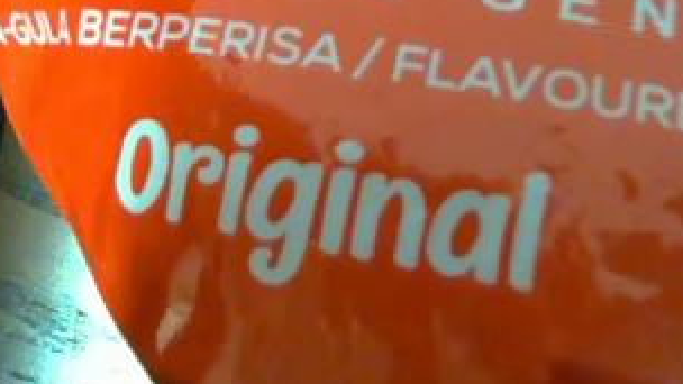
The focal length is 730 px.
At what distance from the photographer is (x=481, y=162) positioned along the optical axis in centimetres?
7.0

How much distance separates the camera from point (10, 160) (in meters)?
0.108

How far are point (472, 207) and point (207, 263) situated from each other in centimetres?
2.7

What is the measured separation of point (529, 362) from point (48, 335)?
0.271 ft

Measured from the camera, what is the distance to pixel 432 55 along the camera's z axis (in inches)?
2.82

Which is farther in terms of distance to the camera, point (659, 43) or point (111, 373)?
point (111, 373)

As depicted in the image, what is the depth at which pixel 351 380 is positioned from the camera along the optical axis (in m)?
0.072

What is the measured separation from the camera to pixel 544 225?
6.9 cm

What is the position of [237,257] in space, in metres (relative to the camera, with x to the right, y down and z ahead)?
(-0.010, 0.006, 0.073)

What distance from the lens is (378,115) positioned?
7.1 cm

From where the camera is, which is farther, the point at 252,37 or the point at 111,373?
the point at 111,373

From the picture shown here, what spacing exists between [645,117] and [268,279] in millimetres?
40

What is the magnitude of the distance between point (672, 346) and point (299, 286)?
0.036m

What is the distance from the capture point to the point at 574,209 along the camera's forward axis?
69 mm

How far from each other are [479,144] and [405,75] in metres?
0.010

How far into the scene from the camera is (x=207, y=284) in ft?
0.242

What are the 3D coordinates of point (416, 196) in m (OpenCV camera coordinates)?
(0.007, 0.000, 0.070)

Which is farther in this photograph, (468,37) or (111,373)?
(111,373)

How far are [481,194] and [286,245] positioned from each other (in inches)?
0.77

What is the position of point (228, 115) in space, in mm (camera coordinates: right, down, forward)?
(-11, -8, 73)

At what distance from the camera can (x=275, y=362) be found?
7.3cm
